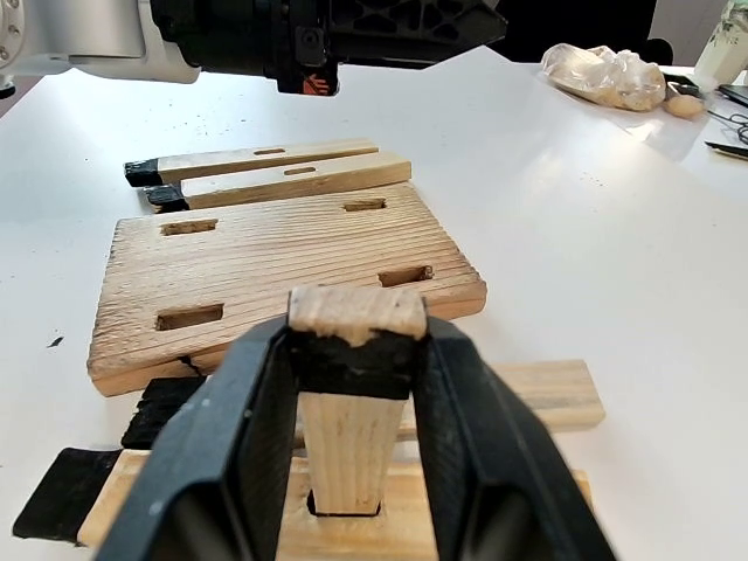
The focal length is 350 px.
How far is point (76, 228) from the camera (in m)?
0.256
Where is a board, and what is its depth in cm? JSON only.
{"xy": [193, 277], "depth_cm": 19.7}
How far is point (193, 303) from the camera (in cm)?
18.5
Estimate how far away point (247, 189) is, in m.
0.261
